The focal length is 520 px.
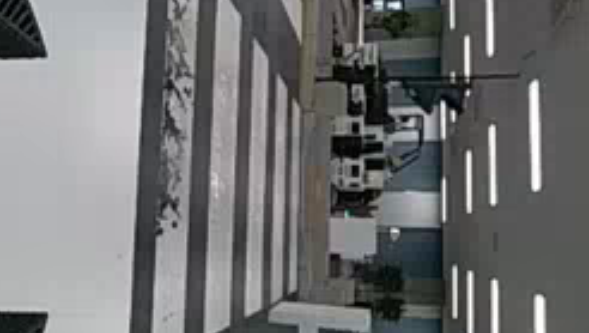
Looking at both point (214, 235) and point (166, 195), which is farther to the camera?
point (214, 235)

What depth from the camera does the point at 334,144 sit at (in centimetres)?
942.5

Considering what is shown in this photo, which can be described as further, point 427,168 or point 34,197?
point 427,168

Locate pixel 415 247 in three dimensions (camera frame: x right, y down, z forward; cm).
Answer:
(298.9, 206.9, 1355.1)

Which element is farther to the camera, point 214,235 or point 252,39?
point 252,39

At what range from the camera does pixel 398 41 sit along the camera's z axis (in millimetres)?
13479

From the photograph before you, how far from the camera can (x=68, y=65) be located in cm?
47.6

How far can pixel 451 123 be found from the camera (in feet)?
42.108

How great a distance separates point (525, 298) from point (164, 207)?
5510 mm

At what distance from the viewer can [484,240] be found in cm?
900.9

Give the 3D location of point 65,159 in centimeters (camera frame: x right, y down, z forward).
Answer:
(-21.7, -0.7, 47.0)

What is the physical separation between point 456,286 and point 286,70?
8.172 meters

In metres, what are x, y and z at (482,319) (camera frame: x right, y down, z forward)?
(3.122, 2.594, 9.122)

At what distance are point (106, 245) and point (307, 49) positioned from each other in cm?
642.5

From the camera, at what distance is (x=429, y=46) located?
13380 mm

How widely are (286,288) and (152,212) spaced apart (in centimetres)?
350.8

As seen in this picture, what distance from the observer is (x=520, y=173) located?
22.725 ft

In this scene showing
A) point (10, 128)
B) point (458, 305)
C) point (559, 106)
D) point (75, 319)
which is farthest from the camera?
point (458, 305)

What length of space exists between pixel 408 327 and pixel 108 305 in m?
13.970

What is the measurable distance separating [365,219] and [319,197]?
1505 millimetres

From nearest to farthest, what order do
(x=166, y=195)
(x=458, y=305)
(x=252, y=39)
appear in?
(x=166, y=195) < (x=252, y=39) < (x=458, y=305)

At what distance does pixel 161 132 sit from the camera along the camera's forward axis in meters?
2.443

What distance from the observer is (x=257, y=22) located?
4.351 metres
